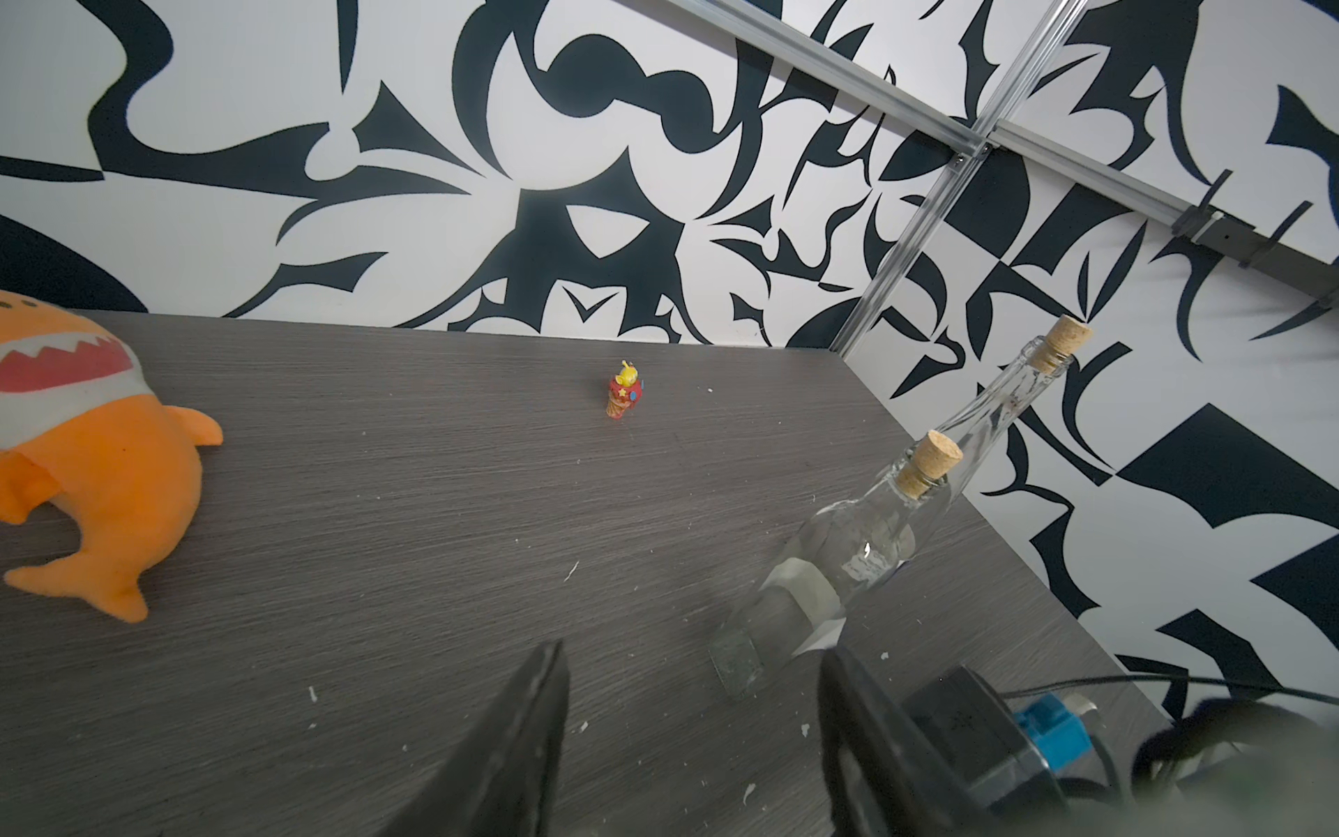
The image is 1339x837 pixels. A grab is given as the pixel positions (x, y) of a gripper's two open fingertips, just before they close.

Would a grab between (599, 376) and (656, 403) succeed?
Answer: Yes

